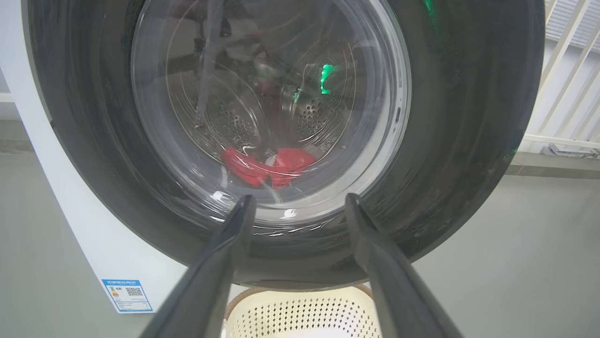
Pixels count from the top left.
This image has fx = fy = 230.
### Tell me how far into the scene the point at x=146, y=91 sits, measured from the camera.
[1] 144 mm [2] 280 mm
2

### Compute the depth of the point at x=514, y=292 in camera coordinates.
[1] 367 mm [2] 650 mm [3] 208 mm [4] 1149 mm
2

### what depth is the point at x=294, y=311 at
[1] 1007 mm [2] 477 mm [3] 2126 mm
2

### depth of the point at x=547, y=90
[1] 1303 mm [2] 4963 mm [3] 2035 mm [4] 3178 mm
1

### Which is further into the scene, the point at x=47, y=322 or the point at x=109, y=226?
[1] the point at x=109, y=226 [2] the point at x=47, y=322
2

### How far does the point at x=189, y=173 lie from the point of view of this shot?
[1] 339 mm [2] 672 mm [3] 170 mm
1

### Distance from the point at x=189, y=173 to the point at x=47, y=322?
[1] 111 mm [2] 304 mm [3] 184 mm [4] 504 mm
4

